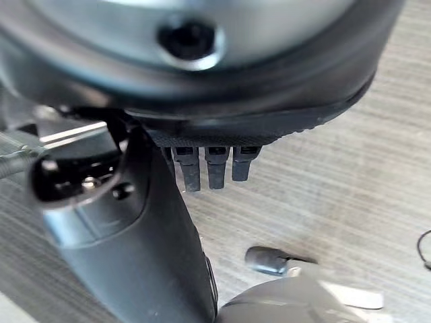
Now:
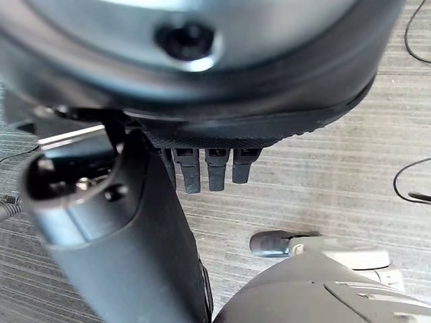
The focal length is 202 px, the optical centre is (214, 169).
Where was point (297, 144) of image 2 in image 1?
[314, 170]
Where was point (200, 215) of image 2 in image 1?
[203, 215]
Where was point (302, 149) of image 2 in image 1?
[316, 175]
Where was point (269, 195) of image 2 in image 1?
[275, 212]
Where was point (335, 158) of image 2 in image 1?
[348, 193]
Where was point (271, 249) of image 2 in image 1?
[265, 265]
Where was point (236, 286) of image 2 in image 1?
[222, 292]
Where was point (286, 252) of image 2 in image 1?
[280, 272]
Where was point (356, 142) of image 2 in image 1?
[372, 182]
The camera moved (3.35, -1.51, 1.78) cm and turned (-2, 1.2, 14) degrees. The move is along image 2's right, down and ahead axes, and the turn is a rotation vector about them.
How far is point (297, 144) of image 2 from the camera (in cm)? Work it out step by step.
Match in image 1: (314, 170)
Lens distortion: small
With the camera's turn undone = (314, 170) rotated by (2, -1.2, -14) degrees = (306, 140)
Shift in x = 306 − 297 = 9 px, too small to triangulate
Depth by eye ≈ 62.8 cm
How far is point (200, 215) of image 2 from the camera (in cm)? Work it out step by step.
Match in image 1: (203, 215)
Lens distortion: small
With the camera's turn undone = (203, 215) rotated by (2, -1.2, -14) degrees = (209, 210)
Shift in x = 209 − 200 = 9 px, too small to triangulate
Depth by eye ≈ 70.5 cm
